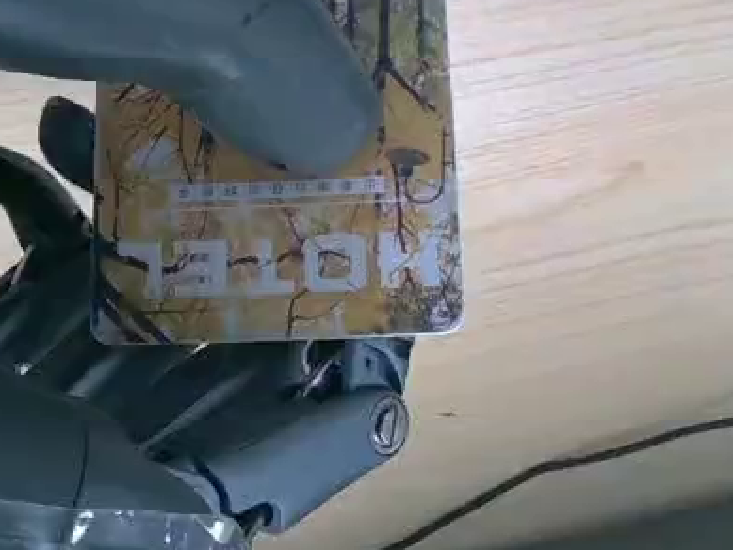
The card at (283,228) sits 4.7 inches from the camera.
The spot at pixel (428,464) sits 14.6 inches from the camera.
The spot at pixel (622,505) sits 17.4 inches from the camera.
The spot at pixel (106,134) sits 4.7 inches from the camera.
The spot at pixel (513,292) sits 12.0 inches from the camera.
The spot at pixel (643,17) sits 9.3 inches from the camera.
